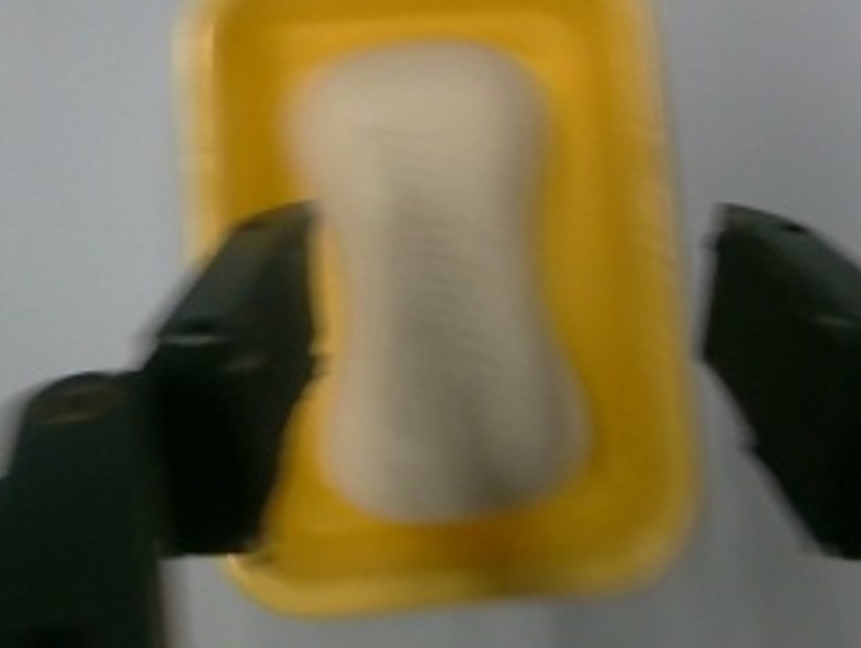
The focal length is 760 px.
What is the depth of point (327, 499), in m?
0.15
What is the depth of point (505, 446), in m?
0.14
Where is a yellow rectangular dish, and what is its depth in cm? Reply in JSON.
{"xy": [222, 71], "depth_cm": 15.3}
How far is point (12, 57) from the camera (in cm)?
18.3
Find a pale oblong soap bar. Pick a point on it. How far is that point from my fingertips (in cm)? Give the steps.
Where the fingertips would meet: at (496, 271), depth: about 11.2 cm
Pale oblong soap bar: at (439, 271), depth: about 13.9 cm
Forward = object depth - fingertip depth = 13.9 - 11.2 = 2.7 cm
Right of the fingertips: about -0.8 cm
Down from the fingertips: about 0.2 cm
Total distance = sqrt(forward^2 + right^2 + down^2) = sqrt(2.7^2 + (-0.8)^2 + 0.2^2) = 2.8 cm
